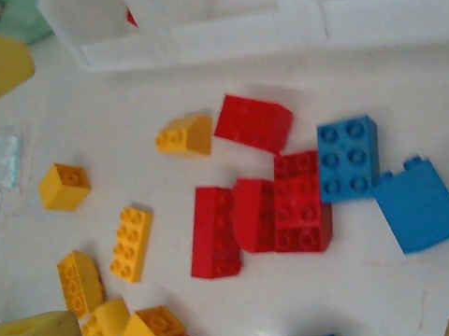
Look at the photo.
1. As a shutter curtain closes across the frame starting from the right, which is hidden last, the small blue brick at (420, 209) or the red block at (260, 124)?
the red block
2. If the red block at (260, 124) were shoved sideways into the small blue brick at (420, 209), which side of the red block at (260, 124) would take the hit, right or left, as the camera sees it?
right
